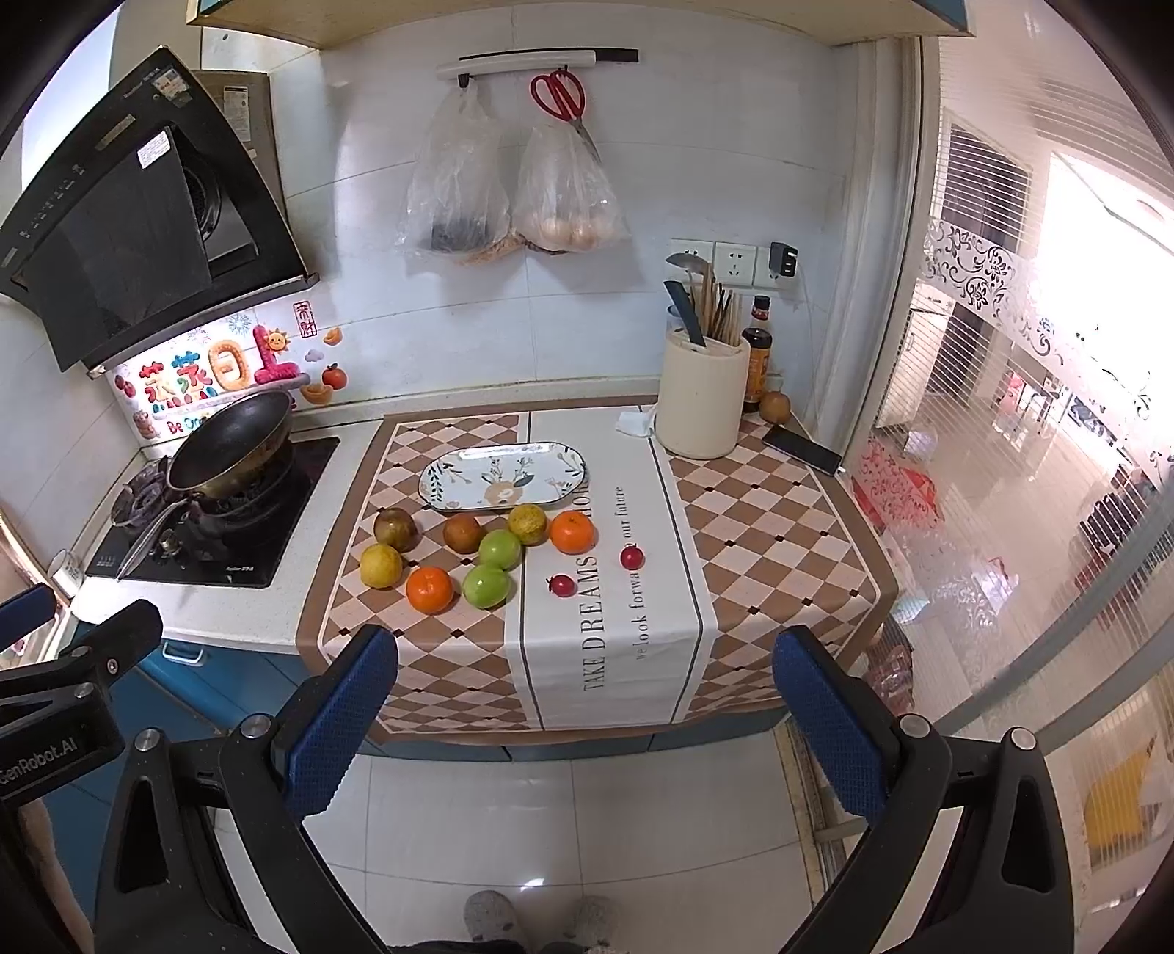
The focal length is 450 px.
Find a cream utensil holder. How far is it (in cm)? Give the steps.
Position in the image: (700, 400)
Edge pixels: (660, 390), (742, 402)
Size in pixels = √((742 − 660)² + (402 − 390)²) = 83 px
Real size ≈ 14.1 cm
Distance = focal length × real size ÷ size in pixels = 450 × 14.1 ÷ 83 = 76.4 cm
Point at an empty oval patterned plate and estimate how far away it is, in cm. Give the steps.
Position in the image: (505, 475)
Edge pixels: (419, 484), (586, 469)
Size in pixels = √((586 − 419)² + (484 − 469)²) = 168 px
Real size ≈ 27.9 cm
Distance = focal length × real size ÷ size in pixels = 450 × 27.9 ÷ 168 = 74.7 cm
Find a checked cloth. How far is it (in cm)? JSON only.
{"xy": [771, 529], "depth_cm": 65.6}
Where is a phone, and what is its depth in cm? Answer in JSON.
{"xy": [801, 450], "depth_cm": 78.9}
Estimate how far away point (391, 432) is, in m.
0.877
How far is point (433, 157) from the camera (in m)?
0.518
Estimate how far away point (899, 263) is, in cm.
56.7
